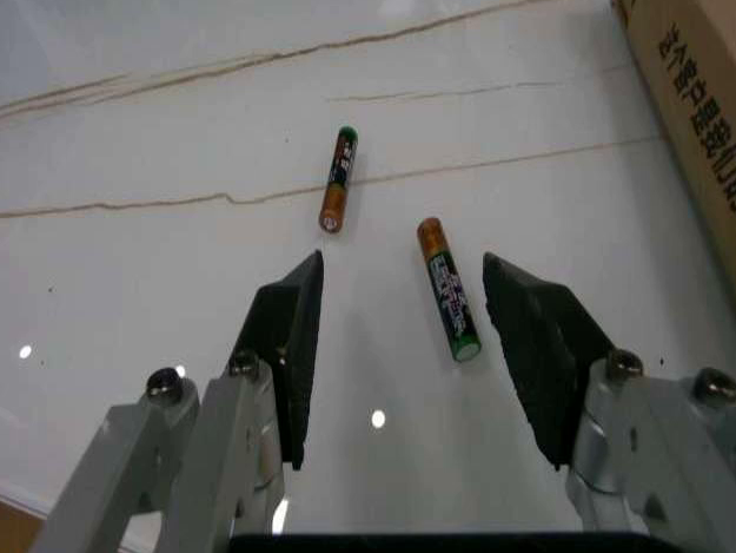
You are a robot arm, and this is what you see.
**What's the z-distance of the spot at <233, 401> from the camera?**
7.1 centimeters

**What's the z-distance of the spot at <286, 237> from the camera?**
16.7 centimeters

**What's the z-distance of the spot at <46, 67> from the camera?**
27.8 centimeters

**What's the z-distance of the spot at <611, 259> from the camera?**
14.0 centimeters

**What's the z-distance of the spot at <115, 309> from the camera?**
16.2 centimeters

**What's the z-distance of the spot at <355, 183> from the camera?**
17.6 centimeters

